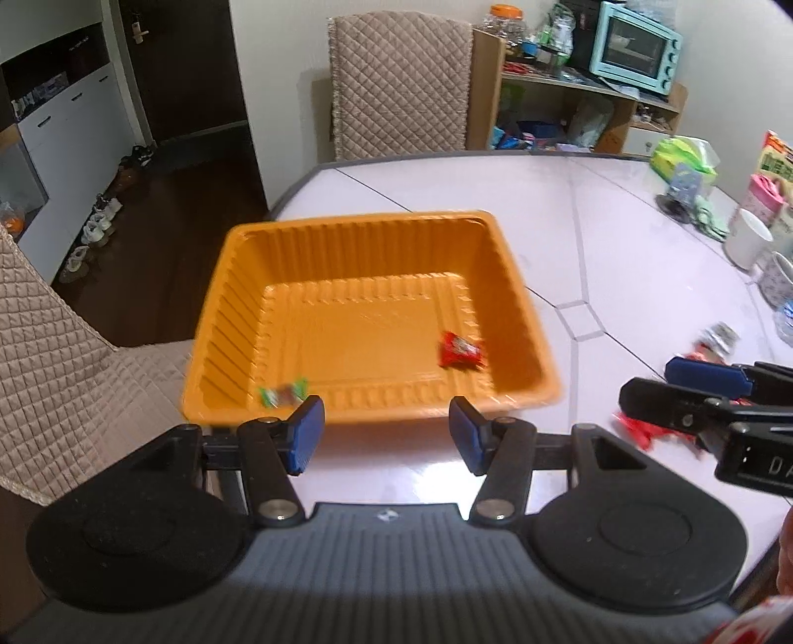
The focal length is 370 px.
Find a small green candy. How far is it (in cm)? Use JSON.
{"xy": [283, 394], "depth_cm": 29.5}
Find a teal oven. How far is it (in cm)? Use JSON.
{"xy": [637, 50], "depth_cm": 86.5}
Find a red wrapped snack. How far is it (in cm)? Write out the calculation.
Pixel: (460, 350)
Edge pixels: (438, 349), (482, 353)
Apparent span = sqrt((482 - 438)^2 + (353 - 349)^2) = 44 px
True span ≈ 4.0 cm
Depth = focal length * true span / apparent span = 370 * 4.0 / 44 = 33.6 cm
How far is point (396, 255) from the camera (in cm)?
38.3
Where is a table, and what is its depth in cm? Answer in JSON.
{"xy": [429, 183], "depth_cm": 52.8}
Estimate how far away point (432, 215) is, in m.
0.361
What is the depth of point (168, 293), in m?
1.390
